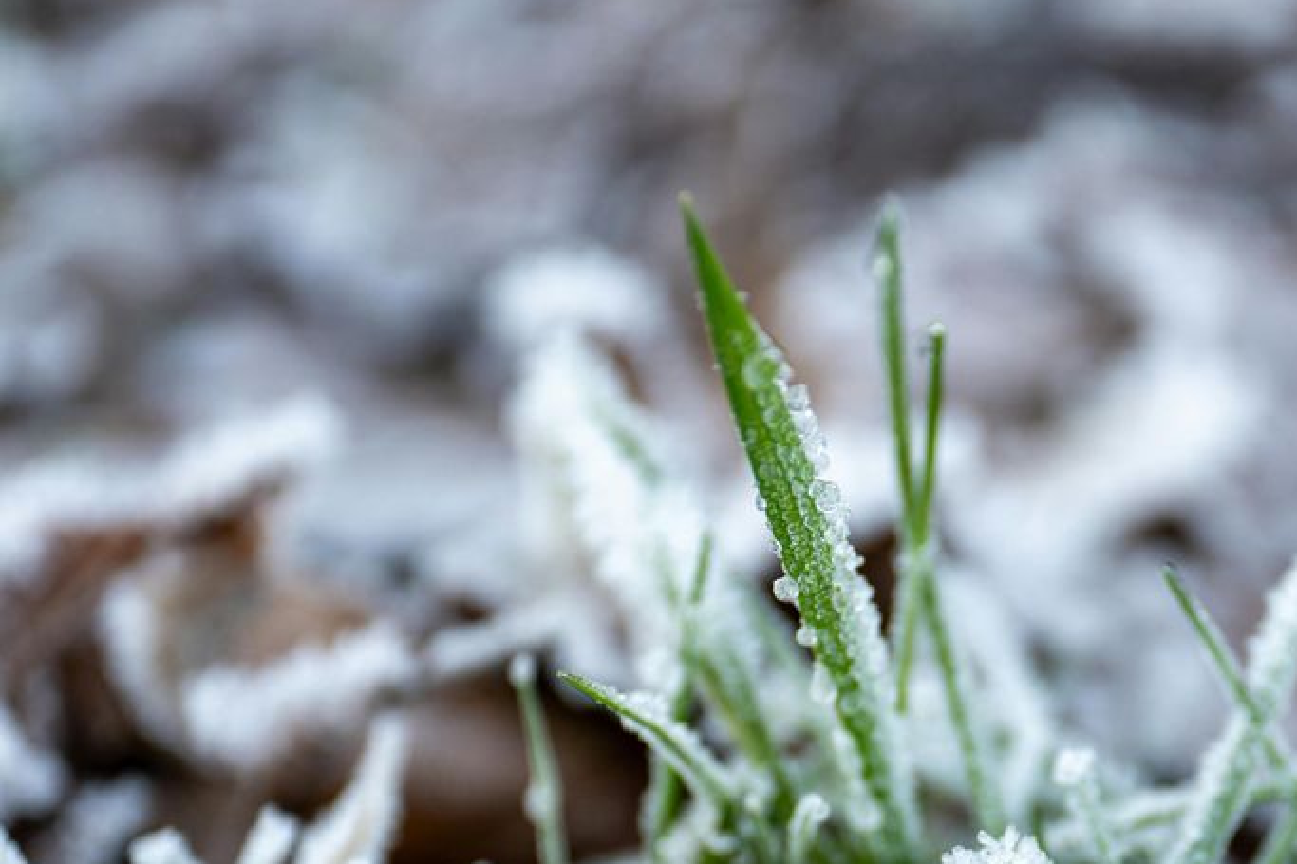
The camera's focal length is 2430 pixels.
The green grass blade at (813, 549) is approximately 0.4 cm in width.
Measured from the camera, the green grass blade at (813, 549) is 16.1 cm away.
